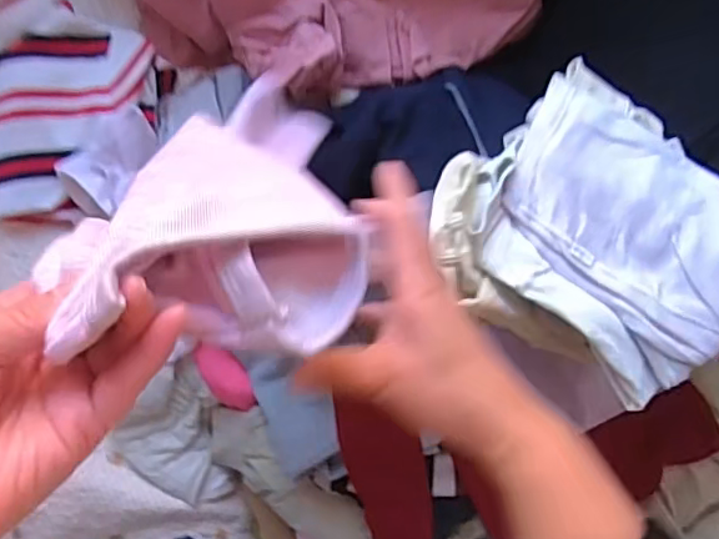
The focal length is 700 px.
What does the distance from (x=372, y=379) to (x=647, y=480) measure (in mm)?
553

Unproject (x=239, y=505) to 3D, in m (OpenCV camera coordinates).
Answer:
(-0.158, 0.307, 0.919)

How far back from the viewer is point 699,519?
79.5 cm

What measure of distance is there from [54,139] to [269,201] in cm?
59.9

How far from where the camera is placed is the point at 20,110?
796 mm

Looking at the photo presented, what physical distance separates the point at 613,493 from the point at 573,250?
28.2 cm

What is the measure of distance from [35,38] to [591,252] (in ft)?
2.141

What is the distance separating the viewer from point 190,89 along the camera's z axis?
0.820 m

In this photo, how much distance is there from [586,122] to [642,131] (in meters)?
0.061

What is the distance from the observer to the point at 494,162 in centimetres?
58.6

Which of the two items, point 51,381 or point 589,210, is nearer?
point 51,381

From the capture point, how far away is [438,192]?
23.18 inches

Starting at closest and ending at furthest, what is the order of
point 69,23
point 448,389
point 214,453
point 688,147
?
point 448,389 < point 688,147 < point 69,23 < point 214,453

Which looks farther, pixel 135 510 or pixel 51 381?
pixel 135 510

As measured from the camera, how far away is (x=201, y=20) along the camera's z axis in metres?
0.772

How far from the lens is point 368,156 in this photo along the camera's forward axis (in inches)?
25.87

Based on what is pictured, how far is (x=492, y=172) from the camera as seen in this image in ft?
1.919

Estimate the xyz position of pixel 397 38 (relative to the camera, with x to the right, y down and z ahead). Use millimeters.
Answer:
(39, -242, 733)

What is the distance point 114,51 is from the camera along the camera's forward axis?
2.590ft

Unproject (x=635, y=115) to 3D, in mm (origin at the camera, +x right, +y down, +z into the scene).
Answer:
(245, -139, 650)

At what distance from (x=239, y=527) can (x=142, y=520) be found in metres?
0.123

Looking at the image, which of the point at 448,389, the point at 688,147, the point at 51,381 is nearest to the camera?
the point at 51,381

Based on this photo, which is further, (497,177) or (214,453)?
(214,453)
